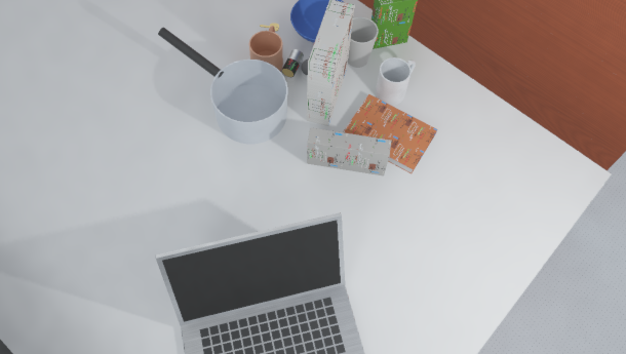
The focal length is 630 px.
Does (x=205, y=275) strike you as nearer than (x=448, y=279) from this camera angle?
Yes

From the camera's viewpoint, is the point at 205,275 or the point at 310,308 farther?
the point at 310,308

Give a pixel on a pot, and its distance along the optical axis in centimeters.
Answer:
(242, 94), 148.2 centimeters

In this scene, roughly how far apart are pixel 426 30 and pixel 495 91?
27.9 centimetres

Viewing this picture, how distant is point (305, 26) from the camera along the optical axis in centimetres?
157.8

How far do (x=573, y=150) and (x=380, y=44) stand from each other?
20.48 inches

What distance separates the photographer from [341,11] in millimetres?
1313

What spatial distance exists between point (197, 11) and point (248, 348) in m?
0.86

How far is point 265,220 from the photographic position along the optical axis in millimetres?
1345

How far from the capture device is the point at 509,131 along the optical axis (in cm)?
146.0

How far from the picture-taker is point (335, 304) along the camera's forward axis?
1.26 meters

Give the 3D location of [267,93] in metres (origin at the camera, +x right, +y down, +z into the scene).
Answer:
(-0.108, -0.197, 1.485)

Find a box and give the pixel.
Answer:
(348, 151)

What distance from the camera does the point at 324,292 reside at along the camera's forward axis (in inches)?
49.82

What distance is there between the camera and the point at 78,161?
54.99 inches

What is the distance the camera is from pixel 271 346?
1215 millimetres

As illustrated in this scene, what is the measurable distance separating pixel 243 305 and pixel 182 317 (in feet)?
0.39

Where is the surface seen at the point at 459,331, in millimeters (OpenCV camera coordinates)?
(290, 307, 1249)
